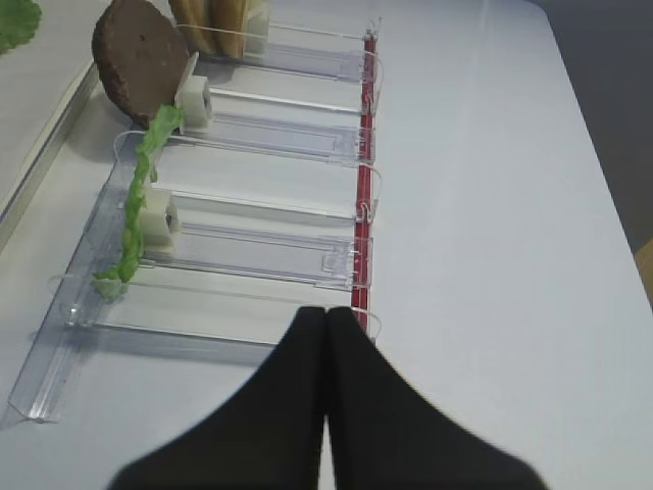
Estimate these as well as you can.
viewer distance to pixel <599, 333>:
33.1 centimetres
measured depth of pixel <420, 374>:
30.0 centimetres
depth at pixel <293, 388>:
8.0 centimetres
more distant of pixel <158, 267> / pixel <8, 417>:
pixel <158, 267>
depth to pixel <129, 343>:
29.1 centimetres
pixel <398, 183> depth:
39.0 centimetres
direct distance pixel <129, 343>–pixel <158, 267>:
5.2 centimetres
